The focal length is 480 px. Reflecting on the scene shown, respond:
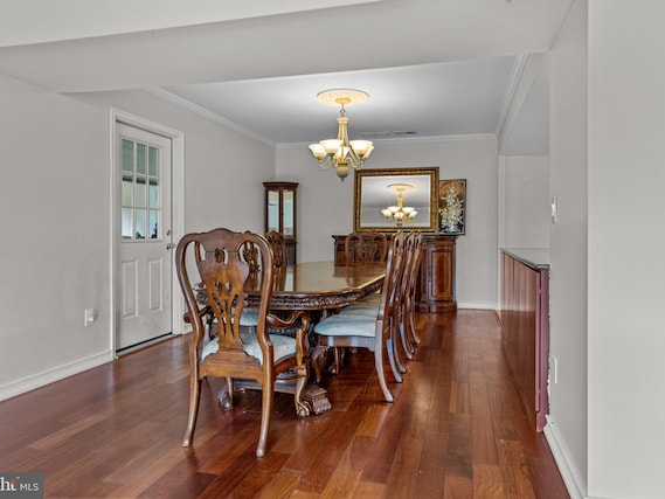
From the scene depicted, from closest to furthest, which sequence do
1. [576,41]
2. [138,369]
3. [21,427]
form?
[576,41] < [21,427] < [138,369]

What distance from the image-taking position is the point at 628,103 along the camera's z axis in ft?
5.28

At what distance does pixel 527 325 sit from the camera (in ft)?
9.04

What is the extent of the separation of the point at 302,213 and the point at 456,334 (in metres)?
3.18

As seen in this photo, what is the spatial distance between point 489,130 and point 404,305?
321cm

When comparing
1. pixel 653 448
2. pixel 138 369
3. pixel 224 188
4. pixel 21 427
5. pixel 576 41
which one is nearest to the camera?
pixel 653 448

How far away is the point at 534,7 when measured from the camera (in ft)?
6.67

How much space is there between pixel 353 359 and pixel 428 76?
2407 millimetres

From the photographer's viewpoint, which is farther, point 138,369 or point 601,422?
point 138,369

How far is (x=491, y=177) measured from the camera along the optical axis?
6.38m

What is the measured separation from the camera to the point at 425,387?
312 centimetres

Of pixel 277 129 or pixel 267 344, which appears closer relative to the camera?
pixel 267 344

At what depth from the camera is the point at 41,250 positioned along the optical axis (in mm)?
3269

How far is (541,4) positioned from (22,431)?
10.3ft

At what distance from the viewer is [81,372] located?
3.55m

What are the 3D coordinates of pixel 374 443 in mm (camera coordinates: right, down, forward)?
(198, 911, 2274)

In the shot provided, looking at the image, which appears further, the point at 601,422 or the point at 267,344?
the point at 267,344

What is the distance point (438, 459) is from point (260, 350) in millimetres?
935

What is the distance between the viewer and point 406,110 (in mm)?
5099

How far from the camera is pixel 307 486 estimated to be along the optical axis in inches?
73.9

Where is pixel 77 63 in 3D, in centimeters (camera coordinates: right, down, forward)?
(-144, -105, 276)

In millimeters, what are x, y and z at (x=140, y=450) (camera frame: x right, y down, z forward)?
(-873, 916, 2216)

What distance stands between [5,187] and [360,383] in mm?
2547
